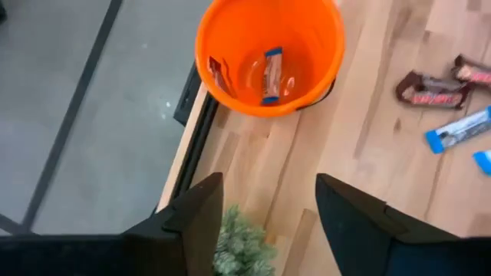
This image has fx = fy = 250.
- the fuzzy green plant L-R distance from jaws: 1.5 centimetres left
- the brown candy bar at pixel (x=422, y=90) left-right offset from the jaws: 24.0 centimetres right
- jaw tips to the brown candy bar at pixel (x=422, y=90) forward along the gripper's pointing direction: 26.1 centimetres
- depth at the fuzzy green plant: 28.7 centimetres
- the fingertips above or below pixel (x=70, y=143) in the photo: Below
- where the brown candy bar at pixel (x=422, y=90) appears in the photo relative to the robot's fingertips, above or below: Above
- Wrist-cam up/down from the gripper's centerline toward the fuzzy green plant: Down
